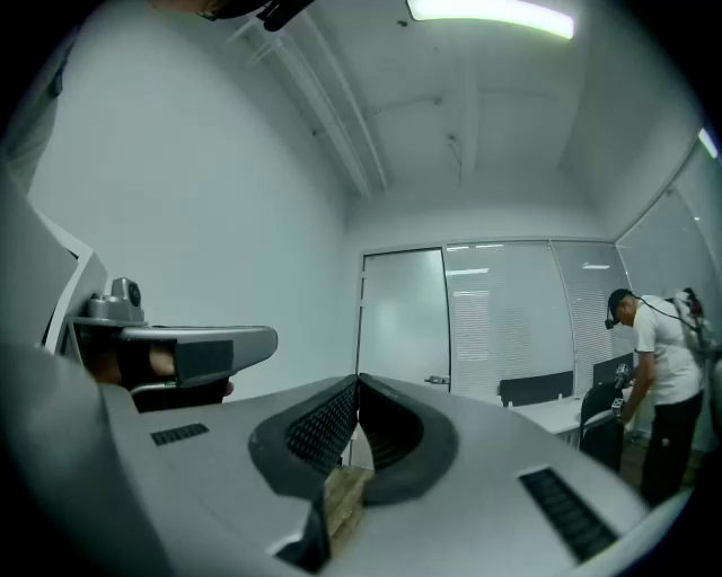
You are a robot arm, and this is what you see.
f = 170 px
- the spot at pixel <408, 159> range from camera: 1.90 m
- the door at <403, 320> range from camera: 1.62 m
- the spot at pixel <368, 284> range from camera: 1.87 m
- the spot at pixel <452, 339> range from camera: 1.39 m
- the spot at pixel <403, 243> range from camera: 1.85 m
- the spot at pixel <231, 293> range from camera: 0.80 m
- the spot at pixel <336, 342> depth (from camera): 1.74 m
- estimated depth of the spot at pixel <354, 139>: 1.67 m
